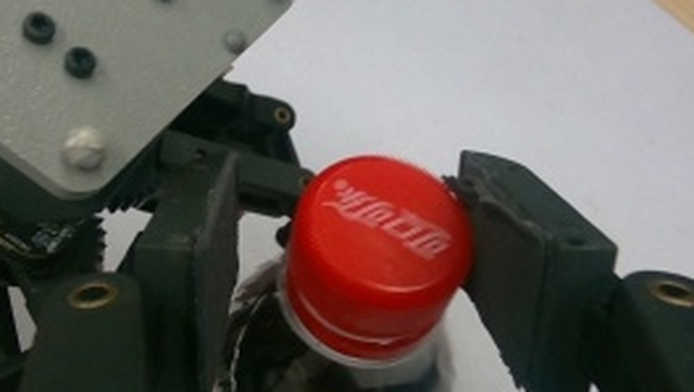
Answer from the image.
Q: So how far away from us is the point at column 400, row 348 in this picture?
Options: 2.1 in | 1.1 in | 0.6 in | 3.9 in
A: 3.9 in
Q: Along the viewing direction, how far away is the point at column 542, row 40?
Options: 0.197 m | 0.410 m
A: 0.410 m
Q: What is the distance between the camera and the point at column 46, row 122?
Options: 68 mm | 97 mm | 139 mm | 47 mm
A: 97 mm
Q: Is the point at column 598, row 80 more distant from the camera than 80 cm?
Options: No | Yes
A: No
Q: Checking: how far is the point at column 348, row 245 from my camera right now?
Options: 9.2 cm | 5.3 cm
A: 9.2 cm
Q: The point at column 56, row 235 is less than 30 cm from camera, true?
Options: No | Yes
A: Yes
